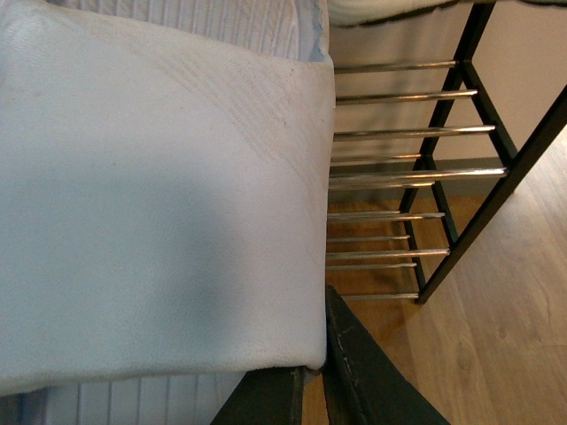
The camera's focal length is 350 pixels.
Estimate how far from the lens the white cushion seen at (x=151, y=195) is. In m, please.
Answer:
0.069 m
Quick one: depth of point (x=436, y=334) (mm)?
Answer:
607 mm
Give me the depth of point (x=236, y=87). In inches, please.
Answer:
3.1 in
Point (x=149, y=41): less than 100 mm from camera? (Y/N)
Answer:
Y
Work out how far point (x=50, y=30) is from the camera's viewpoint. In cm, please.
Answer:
7.4 cm
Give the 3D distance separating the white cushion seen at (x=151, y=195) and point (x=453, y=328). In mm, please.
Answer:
659 mm
